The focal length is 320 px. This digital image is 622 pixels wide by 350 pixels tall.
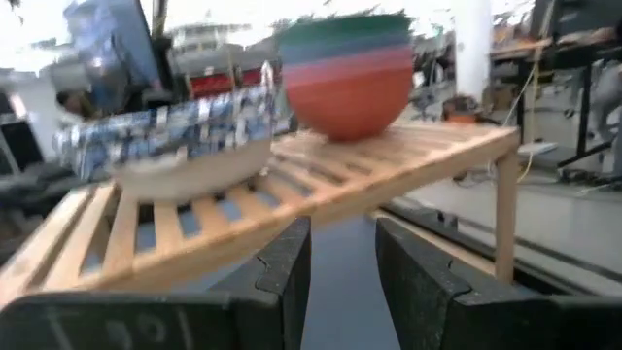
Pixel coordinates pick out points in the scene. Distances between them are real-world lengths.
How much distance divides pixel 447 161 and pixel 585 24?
100.15 inches

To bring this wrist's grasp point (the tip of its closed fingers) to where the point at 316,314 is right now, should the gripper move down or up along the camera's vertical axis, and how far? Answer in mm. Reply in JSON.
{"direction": "down", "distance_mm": 139}

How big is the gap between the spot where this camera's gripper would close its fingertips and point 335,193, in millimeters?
109

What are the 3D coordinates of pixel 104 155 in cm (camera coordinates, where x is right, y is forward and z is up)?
(-14.1, 20.3, 1.5)

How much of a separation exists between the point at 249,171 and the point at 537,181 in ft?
8.282

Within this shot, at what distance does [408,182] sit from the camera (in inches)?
9.76

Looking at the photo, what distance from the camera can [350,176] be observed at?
24.7cm

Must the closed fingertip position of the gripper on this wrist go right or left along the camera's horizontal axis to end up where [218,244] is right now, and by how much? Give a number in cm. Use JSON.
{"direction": "left", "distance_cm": 6.9}

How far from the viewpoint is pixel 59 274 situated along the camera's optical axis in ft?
0.535

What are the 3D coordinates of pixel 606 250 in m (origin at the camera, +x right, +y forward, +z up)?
(1.376, 1.451, -0.344)

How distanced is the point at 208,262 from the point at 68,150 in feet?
0.407

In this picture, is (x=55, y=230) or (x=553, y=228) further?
(x=553, y=228)

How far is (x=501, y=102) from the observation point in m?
2.959

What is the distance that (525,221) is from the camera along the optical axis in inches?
69.67

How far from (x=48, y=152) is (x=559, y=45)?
3152 millimetres

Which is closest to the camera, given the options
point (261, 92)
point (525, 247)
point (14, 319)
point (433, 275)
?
point (14, 319)

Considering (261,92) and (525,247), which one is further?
(525,247)

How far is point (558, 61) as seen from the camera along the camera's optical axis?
2177mm

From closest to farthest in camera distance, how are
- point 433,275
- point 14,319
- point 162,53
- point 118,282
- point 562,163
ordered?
point 14,319
point 433,275
point 118,282
point 162,53
point 562,163

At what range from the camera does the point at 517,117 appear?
106.77 inches

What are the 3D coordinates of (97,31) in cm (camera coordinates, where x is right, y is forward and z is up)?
(-78.3, 109.1, 52.2)

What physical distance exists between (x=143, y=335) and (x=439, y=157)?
26.0 centimetres

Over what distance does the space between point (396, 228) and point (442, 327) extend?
0.101 feet

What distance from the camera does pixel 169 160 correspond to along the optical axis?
0.207 m

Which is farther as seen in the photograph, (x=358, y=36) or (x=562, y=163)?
(x=562, y=163)

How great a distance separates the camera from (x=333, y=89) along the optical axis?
0.300 metres

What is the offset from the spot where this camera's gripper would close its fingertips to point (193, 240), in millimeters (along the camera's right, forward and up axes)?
(-84, 75, -19)
